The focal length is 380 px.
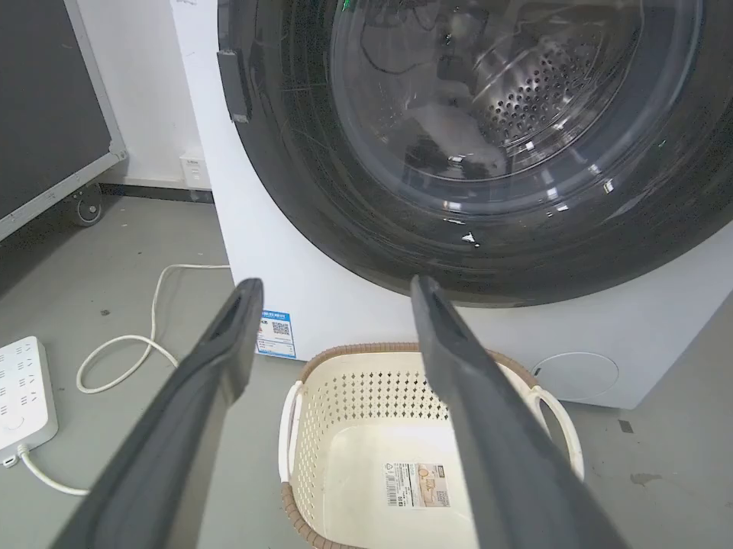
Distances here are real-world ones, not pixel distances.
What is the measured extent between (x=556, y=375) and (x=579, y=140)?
334 mm

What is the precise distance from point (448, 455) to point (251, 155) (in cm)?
47.5

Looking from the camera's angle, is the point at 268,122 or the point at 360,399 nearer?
the point at 268,122

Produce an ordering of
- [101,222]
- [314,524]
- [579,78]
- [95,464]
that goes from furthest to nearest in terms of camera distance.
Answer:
[101,222] → [95,464] → [314,524] → [579,78]

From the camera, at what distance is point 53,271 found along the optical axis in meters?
0.870

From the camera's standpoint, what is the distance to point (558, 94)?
0.363 m

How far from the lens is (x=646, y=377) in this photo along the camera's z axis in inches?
20.66

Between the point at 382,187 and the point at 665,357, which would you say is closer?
the point at 382,187

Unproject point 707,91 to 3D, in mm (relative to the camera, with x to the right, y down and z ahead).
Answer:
(269, -145, 290)

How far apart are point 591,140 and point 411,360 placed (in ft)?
1.080

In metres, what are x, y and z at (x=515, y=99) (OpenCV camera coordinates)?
(0.149, -0.175, 0.372)

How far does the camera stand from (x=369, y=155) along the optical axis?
408mm

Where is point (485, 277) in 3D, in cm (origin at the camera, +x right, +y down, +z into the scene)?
(13.0, 0.4, 41.5)

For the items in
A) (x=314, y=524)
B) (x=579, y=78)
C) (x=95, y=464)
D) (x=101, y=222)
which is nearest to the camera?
(x=579, y=78)

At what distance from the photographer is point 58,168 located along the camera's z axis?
0.849 metres

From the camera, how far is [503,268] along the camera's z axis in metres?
0.405

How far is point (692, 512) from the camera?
49.3cm

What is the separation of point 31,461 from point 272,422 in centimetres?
36.7

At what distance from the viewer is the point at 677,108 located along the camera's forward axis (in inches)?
12.39

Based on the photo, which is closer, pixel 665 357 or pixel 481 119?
pixel 481 119

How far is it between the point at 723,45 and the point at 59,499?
87.4 cm

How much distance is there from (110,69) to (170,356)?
819 mm

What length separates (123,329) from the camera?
72.7cm
